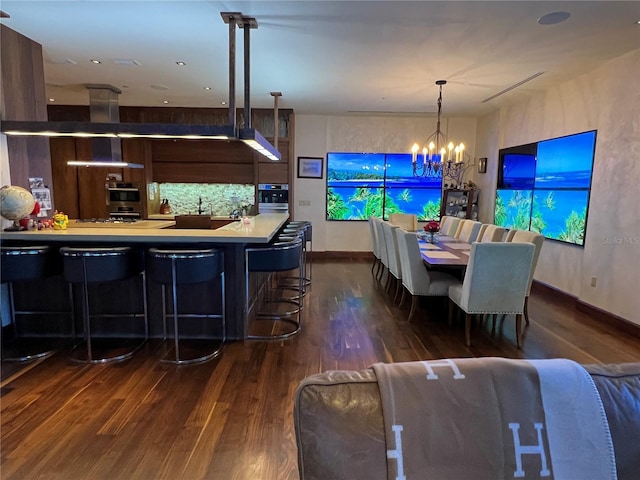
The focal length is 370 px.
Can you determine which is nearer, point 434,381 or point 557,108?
point 434,381

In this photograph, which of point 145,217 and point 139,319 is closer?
point 139,319

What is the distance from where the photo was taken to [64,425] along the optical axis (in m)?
2.08

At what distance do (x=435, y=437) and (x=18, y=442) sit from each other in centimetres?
224

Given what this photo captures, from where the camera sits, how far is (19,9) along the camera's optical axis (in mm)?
2857

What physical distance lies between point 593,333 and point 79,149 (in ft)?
25.2

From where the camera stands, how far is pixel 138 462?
1802mm

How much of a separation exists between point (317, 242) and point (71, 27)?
4974 mm

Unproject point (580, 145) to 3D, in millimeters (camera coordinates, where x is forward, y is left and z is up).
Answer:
(4332, -3072, 1114)

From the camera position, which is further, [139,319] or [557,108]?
[557,108]

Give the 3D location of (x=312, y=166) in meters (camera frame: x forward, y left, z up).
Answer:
(7.05, 0.14, 1.41)

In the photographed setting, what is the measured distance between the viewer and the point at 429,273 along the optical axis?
381 cm

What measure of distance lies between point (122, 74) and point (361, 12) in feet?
10.6

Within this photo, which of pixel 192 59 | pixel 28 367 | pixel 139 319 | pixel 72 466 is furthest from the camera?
pixel 192 59

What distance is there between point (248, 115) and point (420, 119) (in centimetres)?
457

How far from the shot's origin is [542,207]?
5.00 m

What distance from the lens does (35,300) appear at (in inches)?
129

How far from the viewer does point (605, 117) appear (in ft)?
13.0

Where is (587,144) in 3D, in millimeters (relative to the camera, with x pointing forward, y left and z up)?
(4227, -3078, 1099)

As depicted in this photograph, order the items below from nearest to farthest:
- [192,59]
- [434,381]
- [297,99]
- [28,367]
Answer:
[434,381] < [28,367] < [192,59] < [297,99]

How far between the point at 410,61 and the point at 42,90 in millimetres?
3705

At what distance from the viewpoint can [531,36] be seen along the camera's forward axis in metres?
3.21

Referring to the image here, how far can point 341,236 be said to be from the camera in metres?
7.29
